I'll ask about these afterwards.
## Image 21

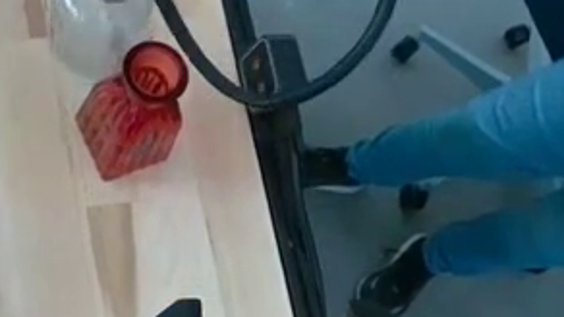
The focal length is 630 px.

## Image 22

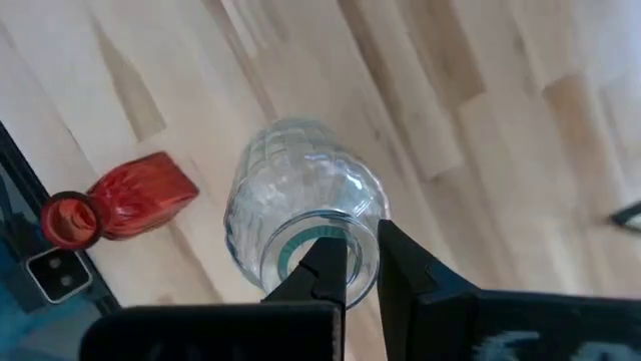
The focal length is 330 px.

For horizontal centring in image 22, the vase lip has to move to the right.
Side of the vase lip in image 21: left.
